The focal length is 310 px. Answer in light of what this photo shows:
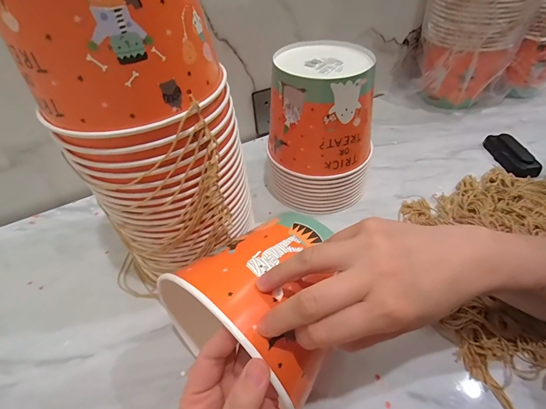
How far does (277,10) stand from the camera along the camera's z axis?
0.513 metres

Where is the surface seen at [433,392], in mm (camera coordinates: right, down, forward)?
(164, 193, 310)

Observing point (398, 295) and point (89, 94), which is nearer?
point (398, 295)

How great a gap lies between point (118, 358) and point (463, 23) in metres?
0.745

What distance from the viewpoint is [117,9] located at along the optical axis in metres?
0.199

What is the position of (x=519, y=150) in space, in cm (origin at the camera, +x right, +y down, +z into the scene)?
(42.7, -9.3, 51.5)

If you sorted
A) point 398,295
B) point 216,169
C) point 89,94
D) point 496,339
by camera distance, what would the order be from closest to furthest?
point 398,295, point 89,94, point 216,169, point 496,339

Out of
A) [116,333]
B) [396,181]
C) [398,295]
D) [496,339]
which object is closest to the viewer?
[398,295]

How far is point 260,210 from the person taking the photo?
1.634ft

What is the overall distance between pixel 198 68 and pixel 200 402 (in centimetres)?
25.1

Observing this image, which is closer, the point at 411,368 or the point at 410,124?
the point at 411,368

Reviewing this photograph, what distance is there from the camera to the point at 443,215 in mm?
451

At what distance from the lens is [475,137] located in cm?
58.8

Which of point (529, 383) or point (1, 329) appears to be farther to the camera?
point (1, 329)

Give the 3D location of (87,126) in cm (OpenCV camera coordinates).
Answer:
(-13.8, -5.8, 24.1)

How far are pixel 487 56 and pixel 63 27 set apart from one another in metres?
0.676

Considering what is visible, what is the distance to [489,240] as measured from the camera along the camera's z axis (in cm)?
22.0

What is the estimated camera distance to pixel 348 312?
0.602ft

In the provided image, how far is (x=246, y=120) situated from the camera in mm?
610

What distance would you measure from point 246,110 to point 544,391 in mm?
575

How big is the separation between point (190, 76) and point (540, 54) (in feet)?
2.402

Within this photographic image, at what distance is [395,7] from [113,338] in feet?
2.435

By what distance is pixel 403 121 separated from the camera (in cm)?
65.2
